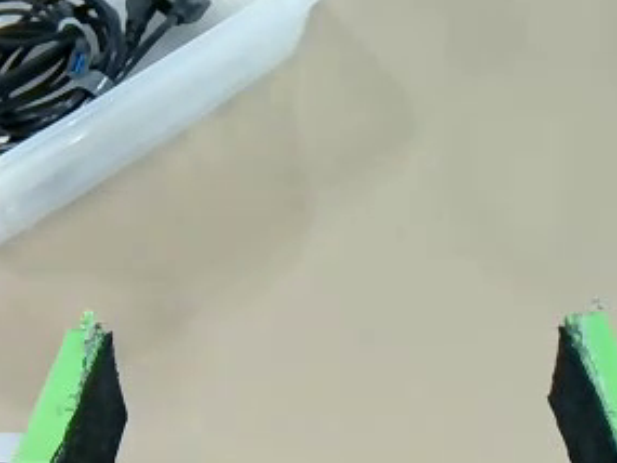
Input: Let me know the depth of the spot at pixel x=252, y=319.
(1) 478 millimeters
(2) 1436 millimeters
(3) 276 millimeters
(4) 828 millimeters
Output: 1
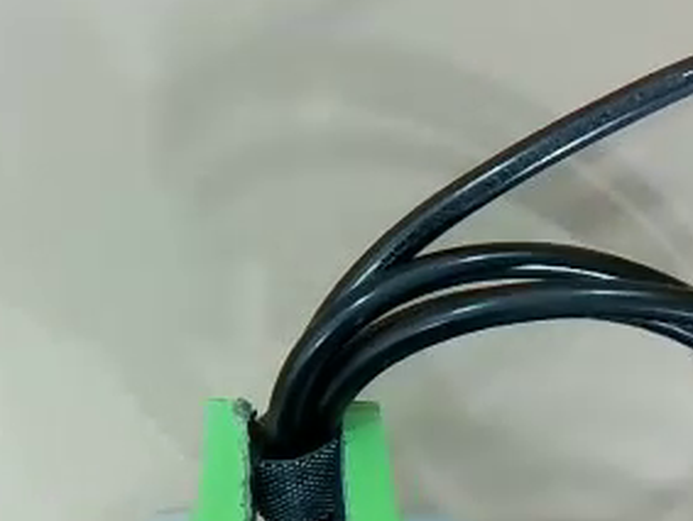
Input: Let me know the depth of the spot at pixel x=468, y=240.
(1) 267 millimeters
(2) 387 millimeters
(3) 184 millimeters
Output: 3
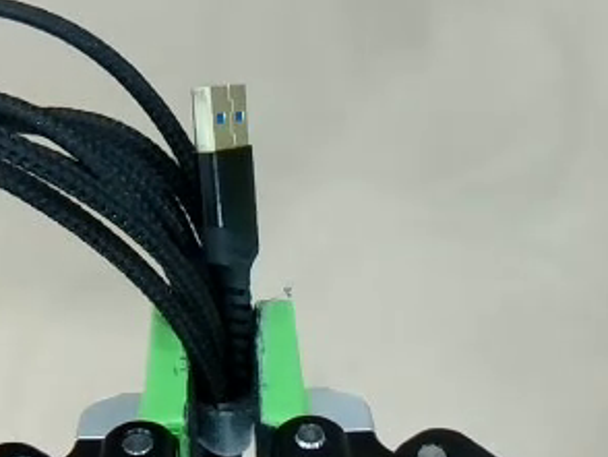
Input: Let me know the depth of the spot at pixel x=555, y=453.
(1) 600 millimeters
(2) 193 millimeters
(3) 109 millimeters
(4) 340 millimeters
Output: 4
